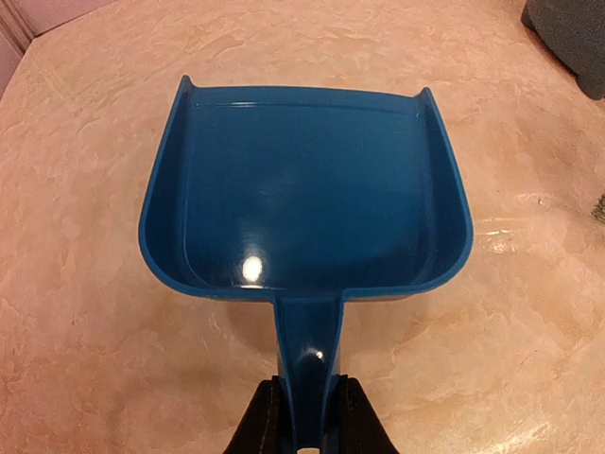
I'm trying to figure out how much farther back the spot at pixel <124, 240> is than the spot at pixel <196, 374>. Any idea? approx. 1.3 inches
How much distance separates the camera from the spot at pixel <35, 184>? approx. 9.3 inches
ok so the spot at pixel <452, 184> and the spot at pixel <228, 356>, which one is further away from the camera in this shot the spot at pixel <228, 356>
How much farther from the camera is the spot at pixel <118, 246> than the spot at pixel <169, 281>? approx. 4.5 inches
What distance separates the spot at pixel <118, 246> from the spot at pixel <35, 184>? approx. 5.2 inches
